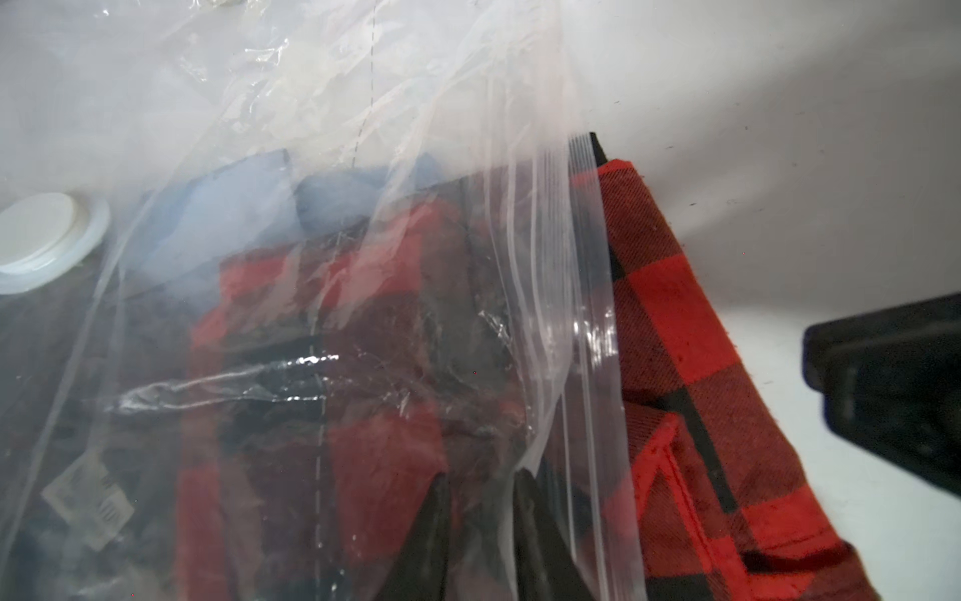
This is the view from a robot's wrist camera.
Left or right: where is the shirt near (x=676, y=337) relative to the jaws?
Right
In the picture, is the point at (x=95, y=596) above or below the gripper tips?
Below
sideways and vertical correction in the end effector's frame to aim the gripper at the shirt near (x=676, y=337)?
Right 2.8 in; up 0.8 in
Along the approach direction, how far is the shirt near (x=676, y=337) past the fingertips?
1.5 in
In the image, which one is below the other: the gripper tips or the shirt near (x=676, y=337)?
The gripper tips
